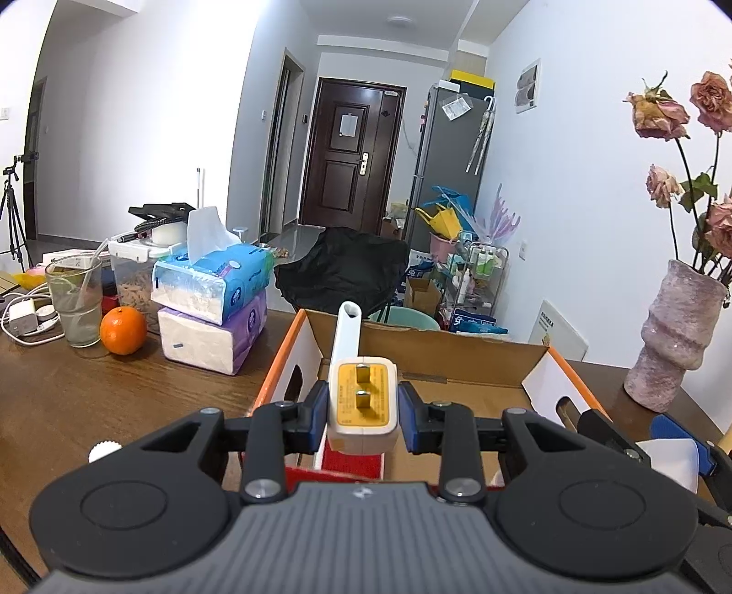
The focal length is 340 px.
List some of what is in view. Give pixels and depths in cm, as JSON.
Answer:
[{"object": "wooden table", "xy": [92, 389], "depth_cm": 28.5}, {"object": "cardboard box", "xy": [535, 361], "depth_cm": 42.0}, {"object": "white charger plug", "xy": [363, 402], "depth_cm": 13.7}]

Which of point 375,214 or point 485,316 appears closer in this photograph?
point 485,316

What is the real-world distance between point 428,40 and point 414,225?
2495 millimetres

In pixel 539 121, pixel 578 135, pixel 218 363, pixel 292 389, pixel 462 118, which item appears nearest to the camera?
pixel 292 389

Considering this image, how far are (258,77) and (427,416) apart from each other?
3.100 metres

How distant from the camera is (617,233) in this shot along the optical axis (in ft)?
2.991

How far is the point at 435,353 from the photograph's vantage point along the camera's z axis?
41.7 centimetres

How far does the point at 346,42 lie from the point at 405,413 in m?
4.784

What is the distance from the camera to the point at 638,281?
79.0cm

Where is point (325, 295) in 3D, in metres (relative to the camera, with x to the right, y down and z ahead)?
(-0.182, -0.045, 1.602)

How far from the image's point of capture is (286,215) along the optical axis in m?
4.253

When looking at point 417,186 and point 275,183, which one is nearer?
point 417,186

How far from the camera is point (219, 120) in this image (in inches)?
86.24

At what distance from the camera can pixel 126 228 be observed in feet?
8.363

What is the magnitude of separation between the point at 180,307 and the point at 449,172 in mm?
2802

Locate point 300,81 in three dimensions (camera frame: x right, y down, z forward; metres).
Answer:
(-0.760, -2.640, 3.359)

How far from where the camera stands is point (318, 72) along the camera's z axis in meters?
3.831

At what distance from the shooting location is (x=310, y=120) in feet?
13.437
